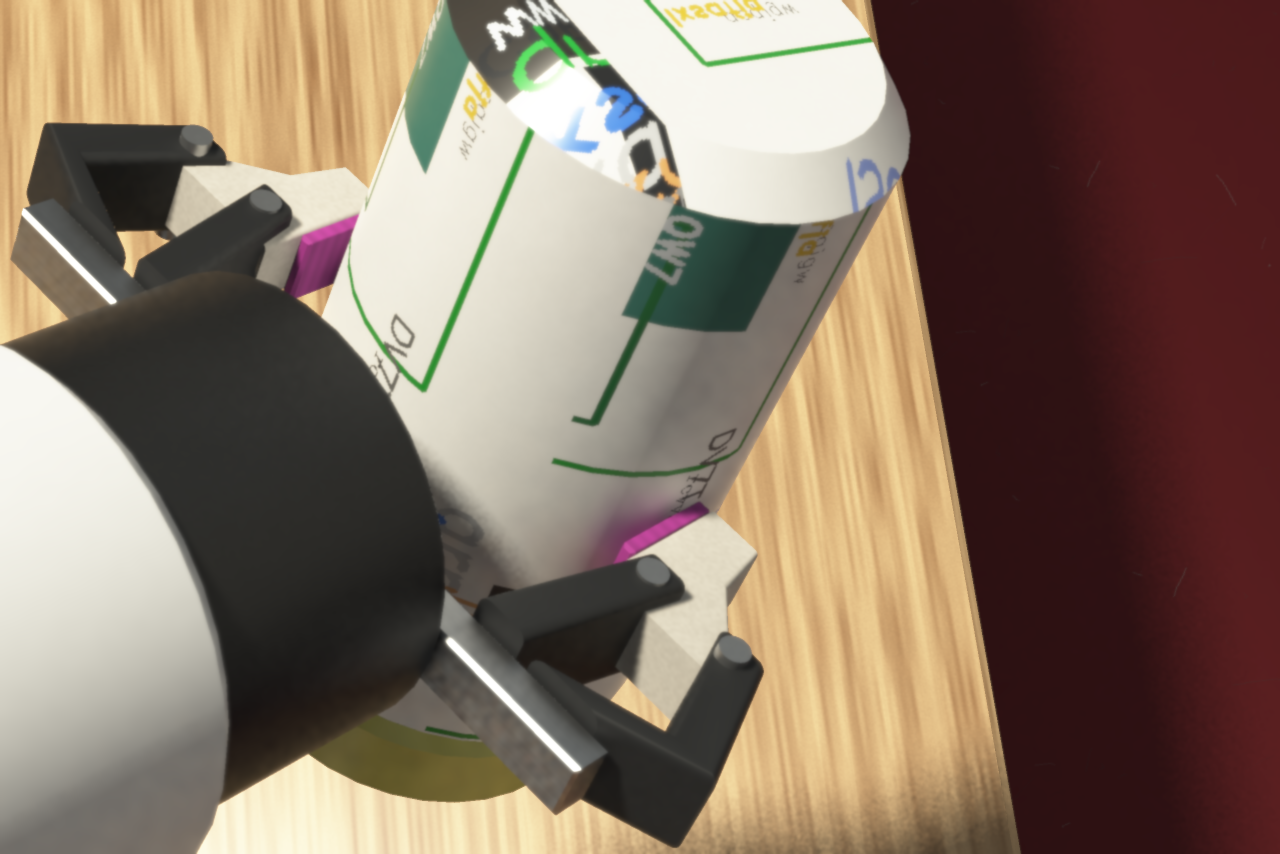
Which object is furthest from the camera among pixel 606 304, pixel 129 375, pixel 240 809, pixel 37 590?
pixel 240 809

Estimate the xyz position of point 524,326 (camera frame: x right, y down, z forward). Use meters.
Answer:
(-0.014, -0.013, 0.315)

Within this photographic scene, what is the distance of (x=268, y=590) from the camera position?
0.931 feet

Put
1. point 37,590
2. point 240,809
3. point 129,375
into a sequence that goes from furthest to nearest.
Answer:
point 240,809, point 129,375, point 37,590

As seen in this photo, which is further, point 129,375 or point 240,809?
point 240,809

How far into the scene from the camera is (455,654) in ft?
1.019

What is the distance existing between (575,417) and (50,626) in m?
0.085

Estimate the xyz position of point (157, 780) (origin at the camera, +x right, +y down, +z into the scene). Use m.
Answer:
(-0.052, 0.038, 0.270)

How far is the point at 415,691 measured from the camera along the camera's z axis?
0.358 m

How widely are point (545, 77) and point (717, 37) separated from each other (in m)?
0.028

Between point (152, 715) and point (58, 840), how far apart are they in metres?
0.016

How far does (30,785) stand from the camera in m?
0.256

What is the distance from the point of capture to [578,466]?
1.077ft

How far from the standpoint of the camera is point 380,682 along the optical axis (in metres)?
0.306

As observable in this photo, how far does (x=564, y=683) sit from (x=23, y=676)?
76 millimetres

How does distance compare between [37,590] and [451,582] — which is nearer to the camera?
[37,590]

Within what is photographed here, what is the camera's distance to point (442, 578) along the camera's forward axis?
30.6 centimetres

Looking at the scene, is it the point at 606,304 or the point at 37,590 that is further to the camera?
the point at 606,304

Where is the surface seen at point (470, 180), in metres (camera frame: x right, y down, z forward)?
(-0.021, -0.030, 0.310)

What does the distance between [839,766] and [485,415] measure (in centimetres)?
26.9

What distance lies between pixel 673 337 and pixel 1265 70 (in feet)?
3.711

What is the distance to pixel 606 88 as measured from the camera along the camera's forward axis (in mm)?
301

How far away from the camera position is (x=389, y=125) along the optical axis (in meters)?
0.646
